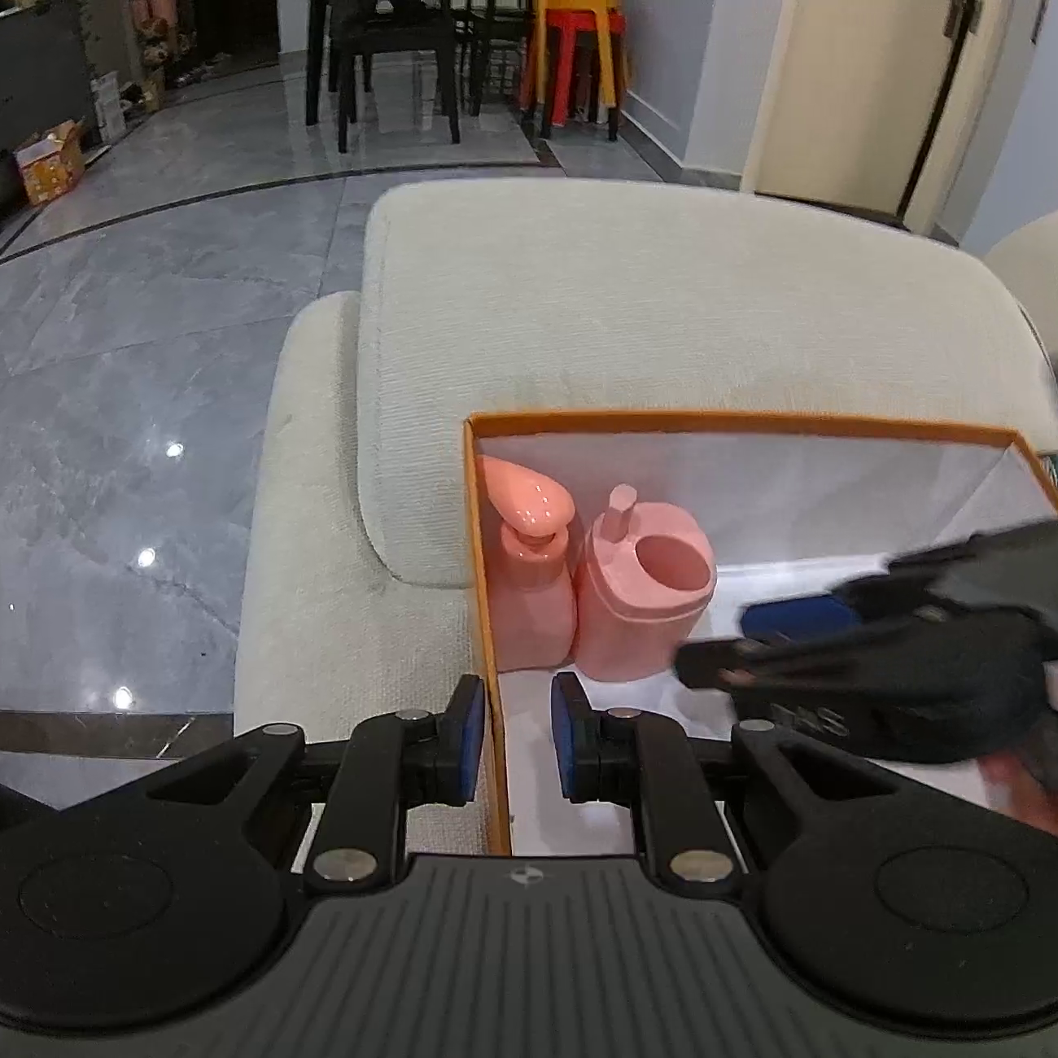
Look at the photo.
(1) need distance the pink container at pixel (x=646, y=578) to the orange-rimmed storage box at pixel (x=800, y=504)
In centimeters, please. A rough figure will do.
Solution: 10 cm
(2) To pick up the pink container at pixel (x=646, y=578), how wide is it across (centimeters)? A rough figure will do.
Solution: 5 cm
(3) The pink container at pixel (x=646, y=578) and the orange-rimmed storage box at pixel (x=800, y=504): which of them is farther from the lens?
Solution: The orange-rimmed storage box
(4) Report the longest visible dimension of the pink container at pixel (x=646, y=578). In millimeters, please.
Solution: 76 mm
